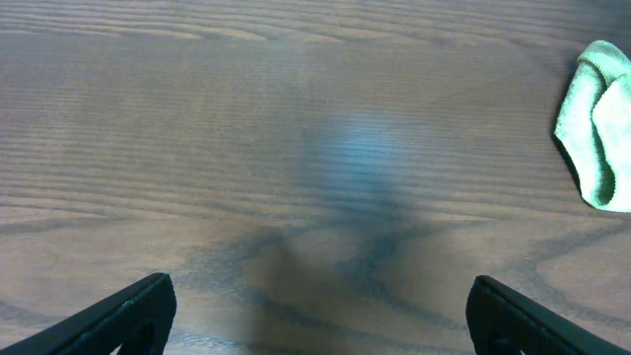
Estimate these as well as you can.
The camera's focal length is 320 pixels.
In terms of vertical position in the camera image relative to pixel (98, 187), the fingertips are further down.
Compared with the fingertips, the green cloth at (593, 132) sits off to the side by 227 mm to the right.
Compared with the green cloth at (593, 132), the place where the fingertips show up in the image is lower.
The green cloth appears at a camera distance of 260 mm.
